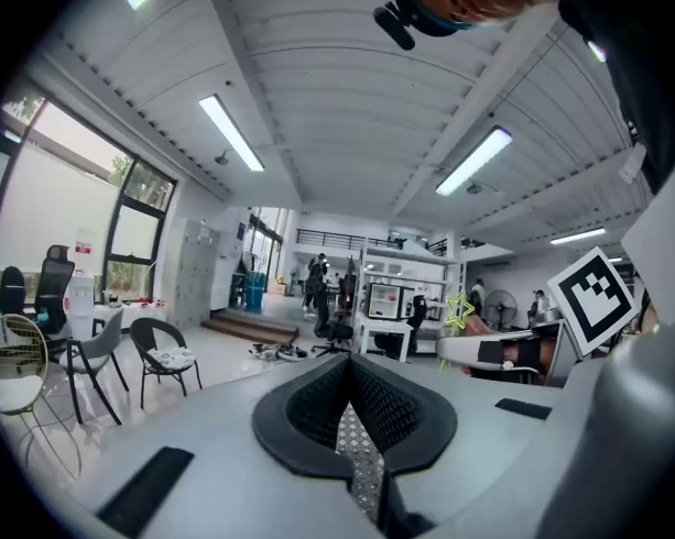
1. closest to cam between the point at [357, 135] and the point at [490, 232]?
The point at [357, 135] sits closer.
2. What's the distance from my viewpoint to the point at [329, 336]? Measure in meters.
The point at [329, 336] sits about 2.27 metres away.
3. So which is further, the point at [304, 353] or the point at [334, 194]?
The point at [334, 194] is the more distant one.
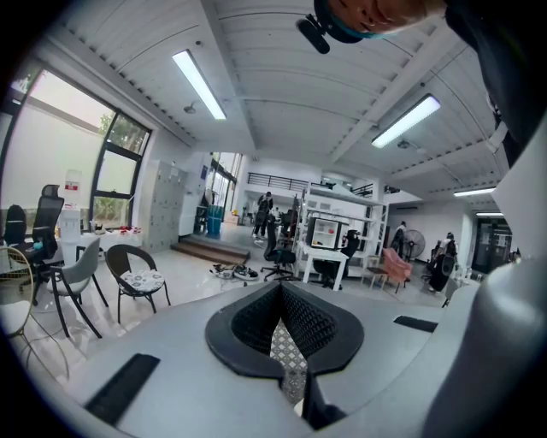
4. closest to cam between the point at [215, 189] and the point at [216, 140]?
The point at [216, 140] sits closer.
5. What's the distance from my viewpoint to the point at [169, 191]? Measure in meters.
The point at [169, 191] sits about 2.28 metres away.
6. So which is further, the point at [211, 176] or the point at [316, 279]?
The point at [211, 176] is the more distant one.
